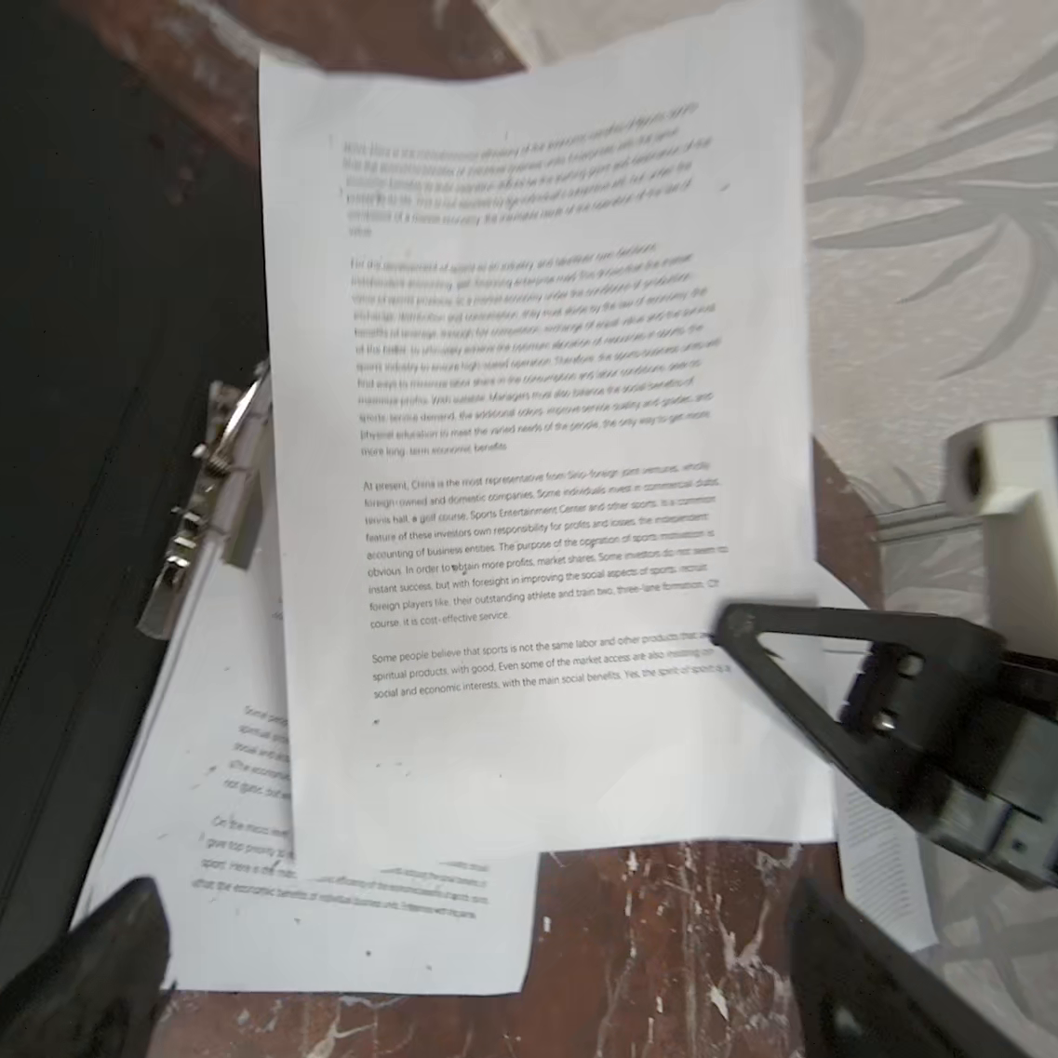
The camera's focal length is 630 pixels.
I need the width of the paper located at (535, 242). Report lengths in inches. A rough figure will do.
Best guess: 8 in.

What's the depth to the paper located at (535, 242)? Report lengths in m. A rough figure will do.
Estimated at 0.25 m.

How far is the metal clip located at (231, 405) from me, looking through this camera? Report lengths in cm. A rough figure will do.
Looks like 26 cm.

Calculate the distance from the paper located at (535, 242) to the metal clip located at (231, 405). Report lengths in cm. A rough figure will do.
Around 14 cm, point to point.

